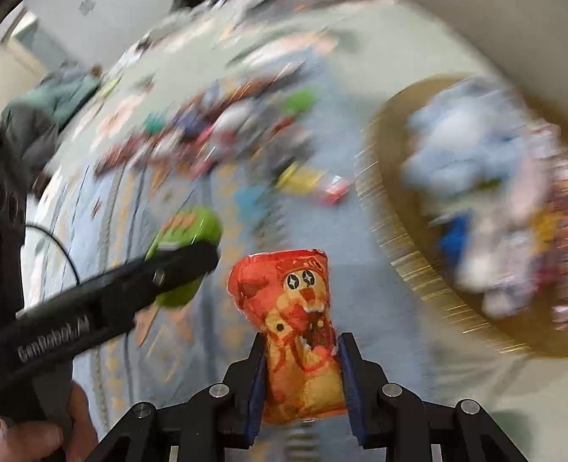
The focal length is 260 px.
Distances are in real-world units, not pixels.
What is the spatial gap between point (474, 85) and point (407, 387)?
25.0 cm

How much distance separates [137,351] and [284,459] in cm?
20.0

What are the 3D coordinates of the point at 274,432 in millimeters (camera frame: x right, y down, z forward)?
(-11, 169, 174)

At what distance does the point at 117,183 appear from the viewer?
15.43 inches

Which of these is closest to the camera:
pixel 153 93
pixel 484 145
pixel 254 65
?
pixel 484 145

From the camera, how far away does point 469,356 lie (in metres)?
0.152

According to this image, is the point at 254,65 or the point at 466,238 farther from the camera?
the point at 254,65

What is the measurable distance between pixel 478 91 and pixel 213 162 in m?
0.294

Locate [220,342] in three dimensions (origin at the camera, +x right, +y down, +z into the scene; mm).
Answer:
(-61, 101, 222)

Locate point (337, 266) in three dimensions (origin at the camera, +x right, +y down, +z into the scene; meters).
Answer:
(0.045, 0.030, 0.217)

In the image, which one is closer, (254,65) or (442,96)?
(442,96)

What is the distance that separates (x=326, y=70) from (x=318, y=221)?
251 mm

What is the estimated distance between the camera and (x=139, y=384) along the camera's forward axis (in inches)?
9.06

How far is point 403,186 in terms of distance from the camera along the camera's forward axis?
7.83 inches

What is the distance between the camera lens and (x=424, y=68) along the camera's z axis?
28.6cm

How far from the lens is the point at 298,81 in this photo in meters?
0.336

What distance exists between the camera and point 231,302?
0.769ft

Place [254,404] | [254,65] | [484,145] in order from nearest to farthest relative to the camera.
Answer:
[254,404], [484,145], [254,65]

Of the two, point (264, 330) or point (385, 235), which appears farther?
point (385, 235)

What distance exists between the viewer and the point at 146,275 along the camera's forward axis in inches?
3.66

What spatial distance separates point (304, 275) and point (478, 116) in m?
0.185

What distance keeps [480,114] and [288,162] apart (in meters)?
0.194

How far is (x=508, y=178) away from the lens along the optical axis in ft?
0.455
